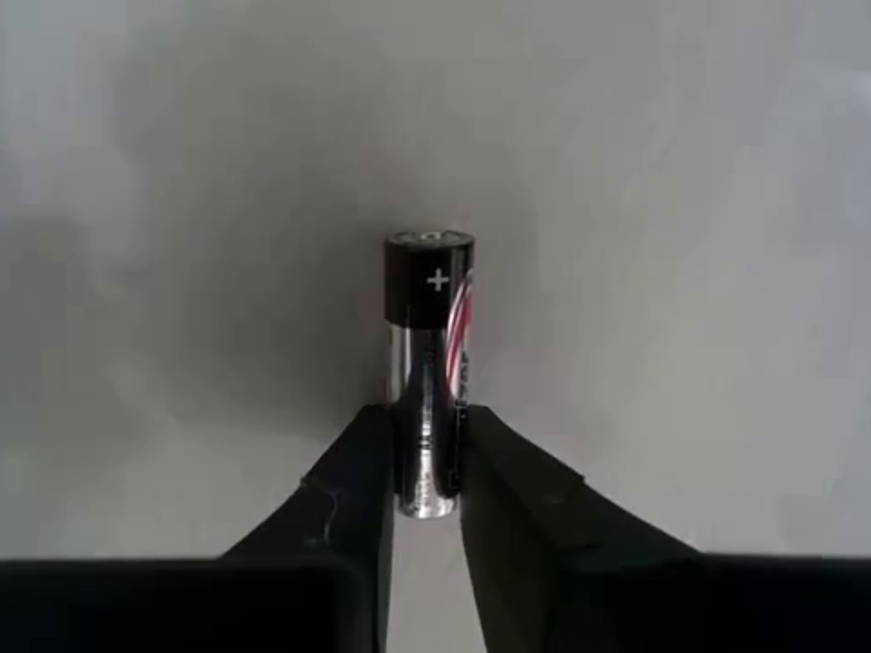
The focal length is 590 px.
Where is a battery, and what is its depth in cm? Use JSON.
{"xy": [427, 254], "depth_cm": 8.6}
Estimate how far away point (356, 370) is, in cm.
10.6
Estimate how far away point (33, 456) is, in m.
0.100
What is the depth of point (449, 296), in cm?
8.8
